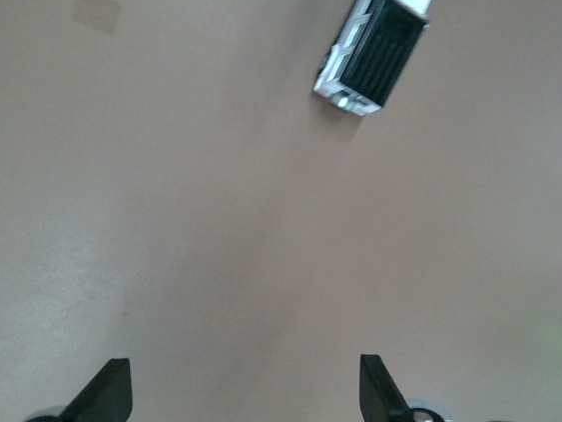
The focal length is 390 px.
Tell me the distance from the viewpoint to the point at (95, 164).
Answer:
12.3 in.
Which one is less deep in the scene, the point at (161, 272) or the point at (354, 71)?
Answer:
The point at (354, 71).
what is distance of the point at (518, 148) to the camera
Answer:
15.3 in.
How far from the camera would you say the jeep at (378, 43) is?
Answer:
11.2 in.
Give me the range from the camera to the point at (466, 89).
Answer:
14.2 in.
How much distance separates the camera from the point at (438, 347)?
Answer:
17.3 in.
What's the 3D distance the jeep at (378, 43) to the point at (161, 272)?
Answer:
10.3 in.
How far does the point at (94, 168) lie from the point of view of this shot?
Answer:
12.3 in.
